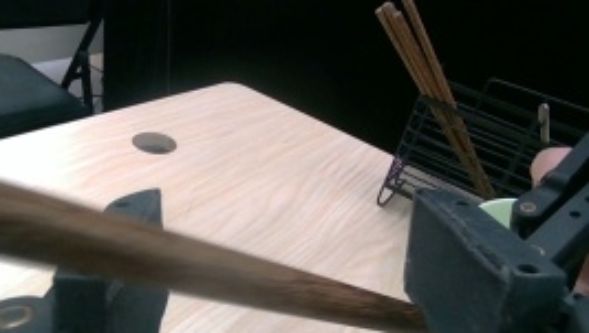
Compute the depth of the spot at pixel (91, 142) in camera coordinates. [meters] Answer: I'd estimate 0.487 meters.
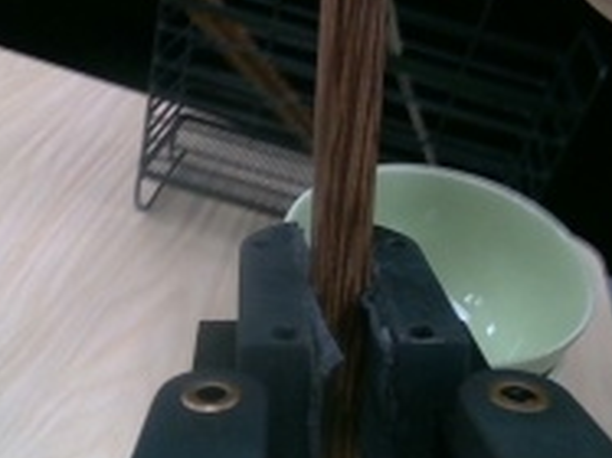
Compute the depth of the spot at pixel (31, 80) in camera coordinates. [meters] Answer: I'd estimate 0.495 meters.
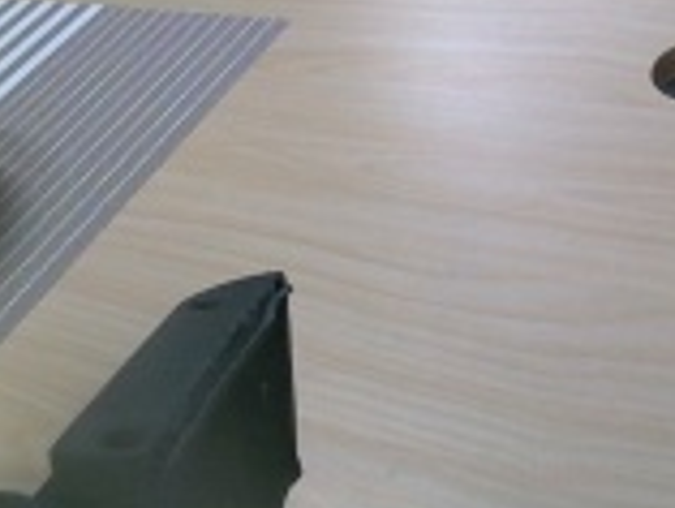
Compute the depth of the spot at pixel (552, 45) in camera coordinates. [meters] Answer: I'd estimate 0.461 meters.
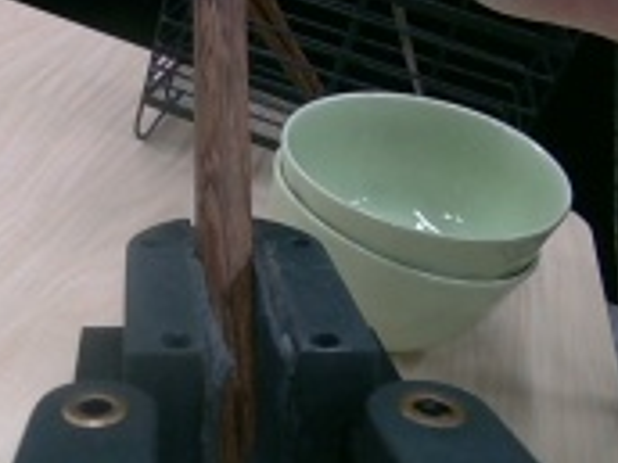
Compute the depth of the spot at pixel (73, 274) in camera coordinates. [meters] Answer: I'd estimate 0.341 meters.
